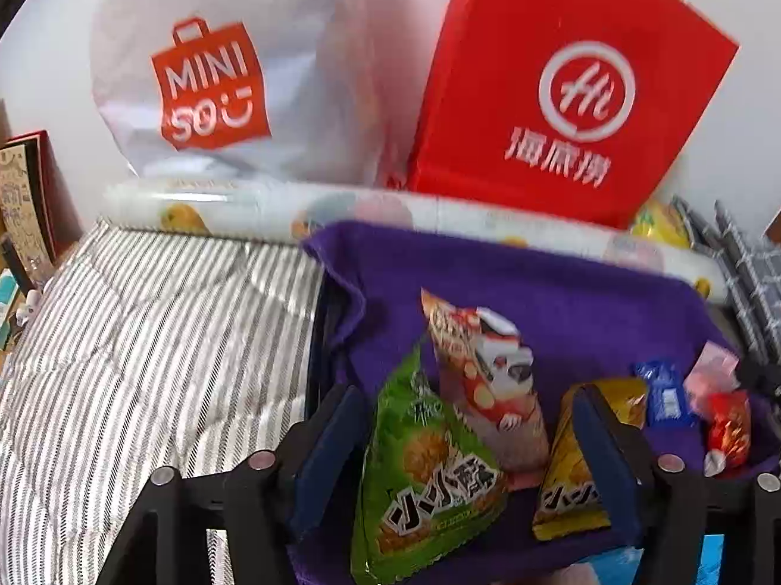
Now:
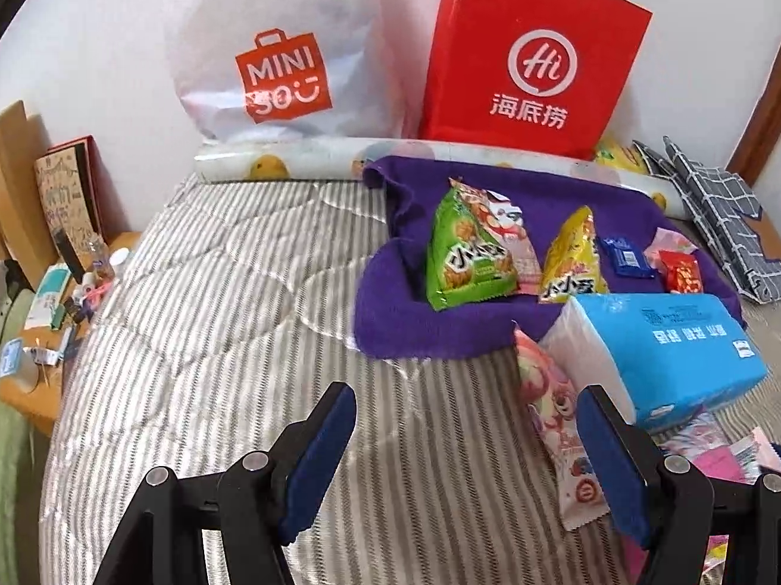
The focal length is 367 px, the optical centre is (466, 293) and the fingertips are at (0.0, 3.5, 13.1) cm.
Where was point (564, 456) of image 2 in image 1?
out of view
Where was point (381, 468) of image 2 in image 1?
out of view
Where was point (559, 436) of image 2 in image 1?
out of view
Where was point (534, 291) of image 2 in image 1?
[536, 482]
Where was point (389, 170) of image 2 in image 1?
[336, 250]
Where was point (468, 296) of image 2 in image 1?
[421, 559]
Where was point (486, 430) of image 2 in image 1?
out of view
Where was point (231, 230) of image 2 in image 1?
[124, 320]
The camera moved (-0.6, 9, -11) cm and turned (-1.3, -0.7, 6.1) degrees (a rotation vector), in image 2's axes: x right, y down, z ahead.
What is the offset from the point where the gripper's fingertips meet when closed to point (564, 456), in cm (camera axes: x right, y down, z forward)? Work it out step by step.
In image 1: out of view, so can't triangulate
Depth ~ 17.5 cm
Right of the camera ~ 5.2 cm
Down from the camera ~ 8.6 cm
Offset = (right, down, depth) - fingertips = (5.2, 8.6, 17.5) - (0.0, 3.5, 13.1) = (5.2, 5.1, 4.4) cm
Is that point where the fingertips would close? no
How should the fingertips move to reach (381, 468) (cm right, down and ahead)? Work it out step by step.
In image 1: out of view, so can't triangulate
Depth ~ 16.7 cm
Right of the camera ~ -4.3 cm
Down from the camera ~ 8.9 cm
Offset = (right, down, depth) - fingertips = (-4.3, 8.9, 16.7) - (0.0, 3.5, 13.1) = (-4.3, 5.4, 3.6) cm
Is that point where the fingertips would close? no
